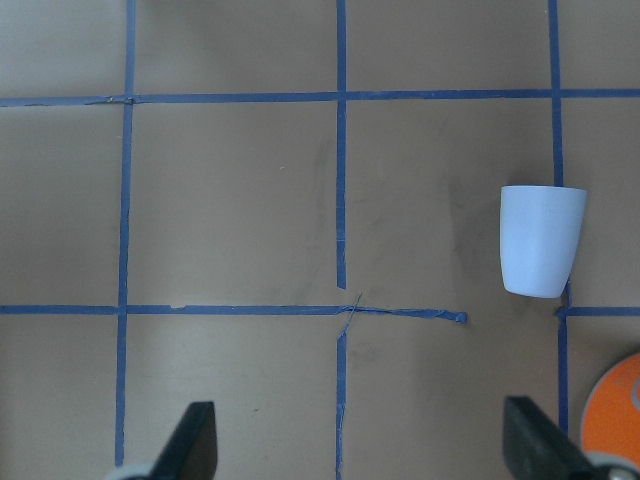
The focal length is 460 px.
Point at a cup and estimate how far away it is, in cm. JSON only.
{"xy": [541, 217], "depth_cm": 44.0}
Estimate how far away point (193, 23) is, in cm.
52.8
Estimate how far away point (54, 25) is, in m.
0.53
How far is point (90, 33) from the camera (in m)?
0.53
